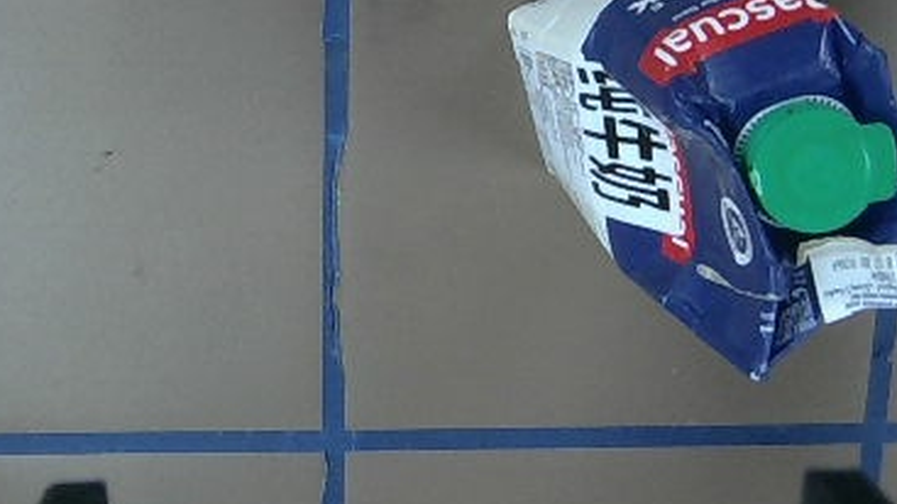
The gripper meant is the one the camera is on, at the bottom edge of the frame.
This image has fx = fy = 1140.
> In this wrist-cam shot, is the carton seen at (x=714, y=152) right of the fingers?
Options: Yes | No
Yes
> Question for the scene: gripper goes 10 in ahead in its facing direction — is the carton still beyond it?
Options: Yes | No
No
